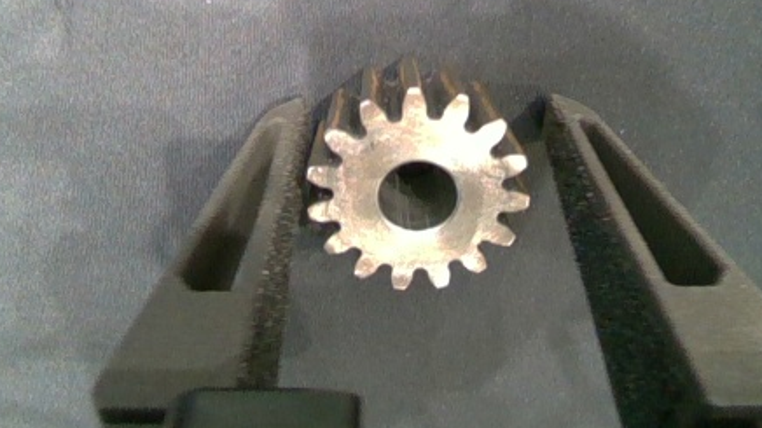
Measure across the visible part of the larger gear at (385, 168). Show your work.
Physical span ≈ 3.8 cm
Opposite edges: (315, 142), (506, 213)
Span in pixels = sqrt((506 - 315)^2 + (213 - 142)^2) = 204 px
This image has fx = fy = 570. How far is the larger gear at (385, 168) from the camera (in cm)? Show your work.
Distance = focal length * physical span / span in pixels = 570 * 3.8 / 204 = 10.6 cm
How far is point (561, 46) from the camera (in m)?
0.119
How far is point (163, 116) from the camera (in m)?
0.126
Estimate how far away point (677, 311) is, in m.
0.071
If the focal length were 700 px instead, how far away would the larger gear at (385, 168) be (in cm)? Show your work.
Distance = focal length * physical span / span in pixels = 700 * 3.8 / 204 = 13.0 cm
